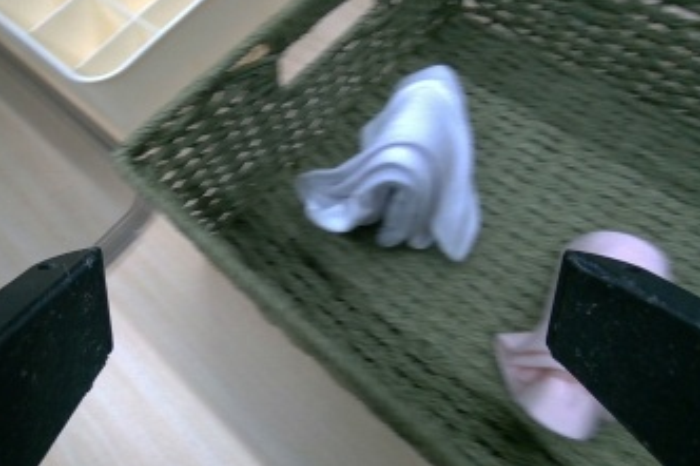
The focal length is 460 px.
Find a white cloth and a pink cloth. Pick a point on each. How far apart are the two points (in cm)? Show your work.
White cloth: pixel (401, 186), depth ≈ 22.0 cm
Pink cloth: pixel (551, 395), depth ≈ 20.5 cm
Offset across the image ≈ 11.5 cm
Depth offset = 22.0 − 20.5 = 1.5 cm
Straight-line distance = √(offset across the image² + depth offset²) = √(11.5² + 1.5²) = 11.6 cm
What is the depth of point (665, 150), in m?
0.276
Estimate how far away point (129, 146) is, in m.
0.183
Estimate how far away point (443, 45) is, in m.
0.327
